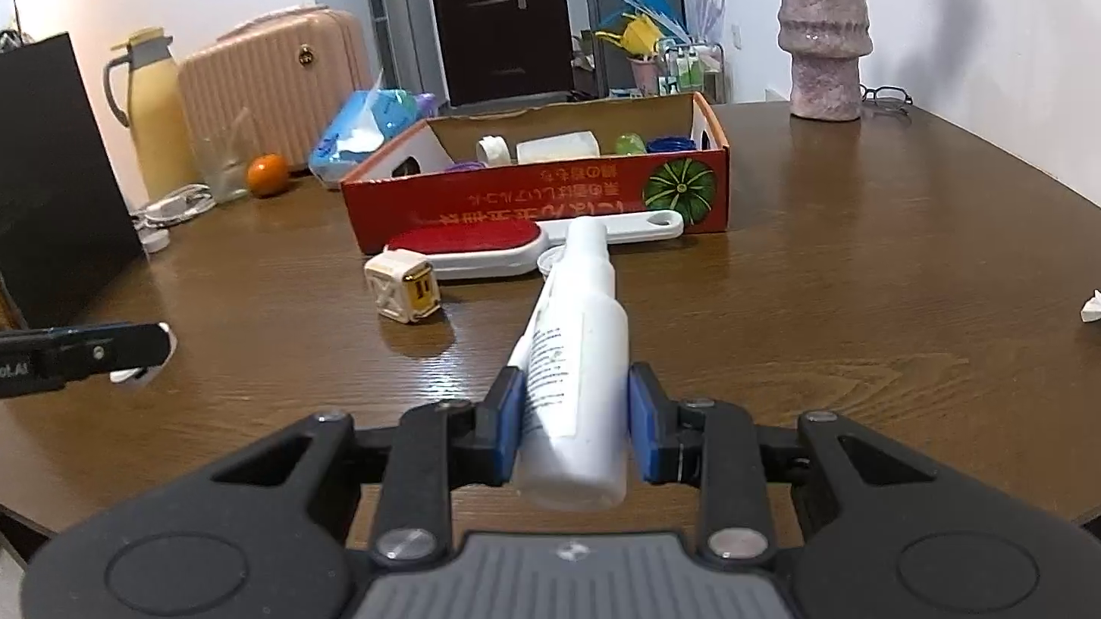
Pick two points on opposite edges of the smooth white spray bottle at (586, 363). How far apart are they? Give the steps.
True size ≈ 3.0 cm
Edges: (516, 364), (629, 363)
Apparent size = √((629 - 516)² + (364 - 363)²) = 113 px
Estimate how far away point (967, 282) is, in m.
0.33
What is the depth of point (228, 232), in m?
0.61
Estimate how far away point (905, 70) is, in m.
0.80
